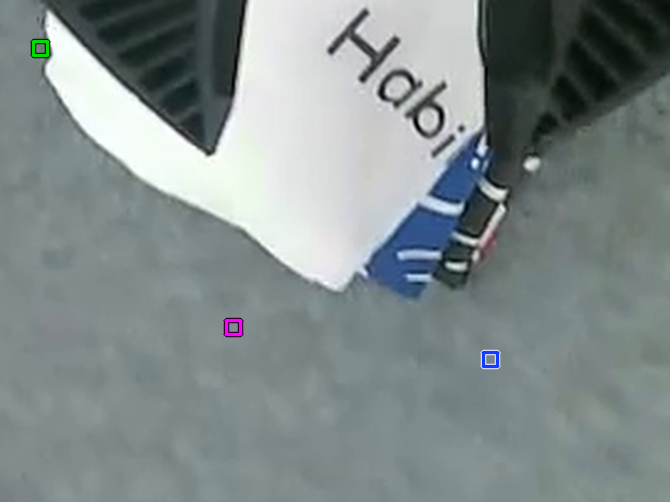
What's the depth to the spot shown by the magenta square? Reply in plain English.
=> Approximately 19.9 inches.
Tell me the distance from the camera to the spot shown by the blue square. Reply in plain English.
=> It's roughly 17.5 inches from the lens.
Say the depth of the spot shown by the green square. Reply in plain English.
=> 19.8 inches or so.
